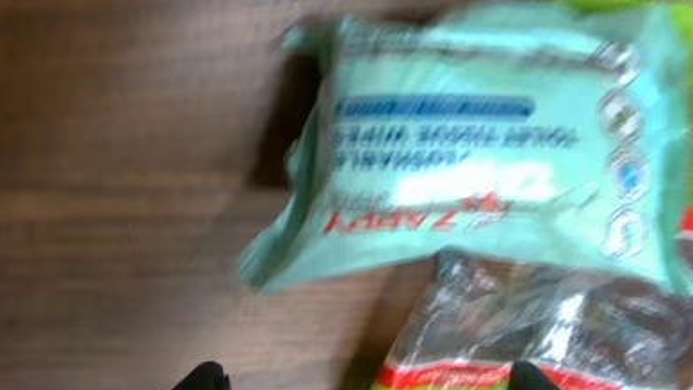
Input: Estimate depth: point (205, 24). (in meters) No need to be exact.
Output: About 0.17 metres.
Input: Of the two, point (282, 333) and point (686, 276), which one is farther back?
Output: Point (282, 333).
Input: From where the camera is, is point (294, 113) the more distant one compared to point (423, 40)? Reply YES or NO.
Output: YES.
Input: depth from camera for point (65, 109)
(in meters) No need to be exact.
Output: About 0.16 metres.
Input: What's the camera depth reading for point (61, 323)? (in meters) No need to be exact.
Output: About 0.18 metres.
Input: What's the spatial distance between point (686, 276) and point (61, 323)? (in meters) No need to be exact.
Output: About 0.18 metres.
